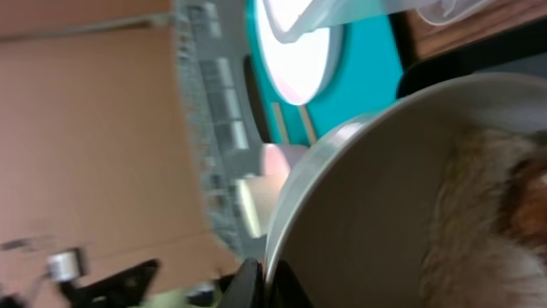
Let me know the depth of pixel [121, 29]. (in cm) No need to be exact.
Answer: About 97 cm.
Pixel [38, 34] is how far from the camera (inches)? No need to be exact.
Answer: About 34 in.
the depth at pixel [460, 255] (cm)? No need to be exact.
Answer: About 12 cm.
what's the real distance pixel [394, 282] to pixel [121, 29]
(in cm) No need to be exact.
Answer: About 106 cm.
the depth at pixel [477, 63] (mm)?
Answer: About 182 mm.
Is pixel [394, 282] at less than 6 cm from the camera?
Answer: No.
